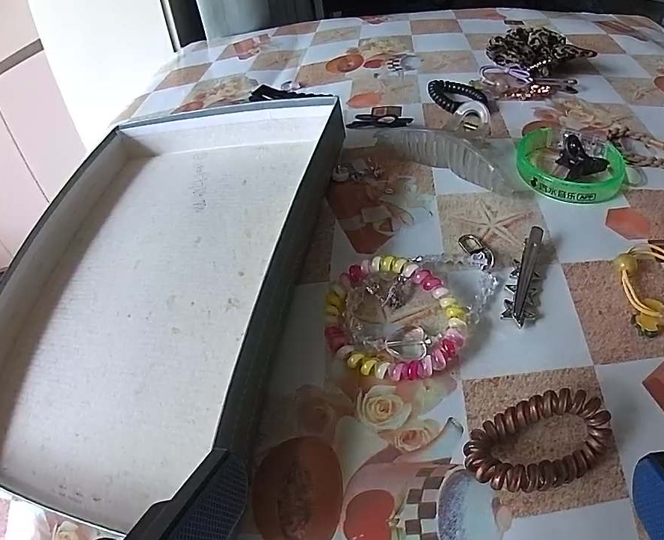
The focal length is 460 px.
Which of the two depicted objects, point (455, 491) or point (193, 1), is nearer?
point (455, 491)

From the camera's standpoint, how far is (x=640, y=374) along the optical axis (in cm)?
17.6

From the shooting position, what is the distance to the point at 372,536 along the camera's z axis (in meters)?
0.158

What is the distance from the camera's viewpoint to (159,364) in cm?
22.9

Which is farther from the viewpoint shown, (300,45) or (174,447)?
(300,45)

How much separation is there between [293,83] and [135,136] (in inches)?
6.71

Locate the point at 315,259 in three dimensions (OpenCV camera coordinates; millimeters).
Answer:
(-10, -6, 267)

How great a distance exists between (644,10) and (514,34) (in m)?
0.825

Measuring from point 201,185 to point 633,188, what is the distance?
1.003 ft

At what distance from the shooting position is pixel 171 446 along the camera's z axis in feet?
0.648

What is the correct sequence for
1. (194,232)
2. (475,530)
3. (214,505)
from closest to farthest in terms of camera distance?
(214,505) < (475,530) < (194,232)

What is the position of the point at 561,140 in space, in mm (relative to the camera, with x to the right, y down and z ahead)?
(161, -98, 296)

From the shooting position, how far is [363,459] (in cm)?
18.1

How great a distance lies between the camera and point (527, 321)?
210mm

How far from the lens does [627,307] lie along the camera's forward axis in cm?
20.2

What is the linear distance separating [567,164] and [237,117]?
0.801 feet

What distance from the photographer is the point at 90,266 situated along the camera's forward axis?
0.969 feet
